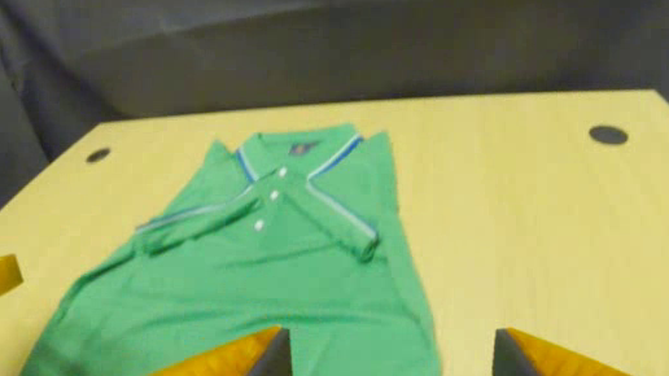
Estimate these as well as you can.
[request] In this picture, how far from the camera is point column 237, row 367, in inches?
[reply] That's 4.7 in.
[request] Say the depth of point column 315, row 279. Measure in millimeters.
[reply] About 366 mm.
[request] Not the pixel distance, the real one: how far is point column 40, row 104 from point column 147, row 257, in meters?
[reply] Estimated: 0.739 m.
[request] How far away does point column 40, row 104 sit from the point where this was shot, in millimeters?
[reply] Close to 836 mm.
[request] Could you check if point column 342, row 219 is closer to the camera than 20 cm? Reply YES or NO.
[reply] NO.
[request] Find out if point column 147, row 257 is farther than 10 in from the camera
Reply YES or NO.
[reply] YES.
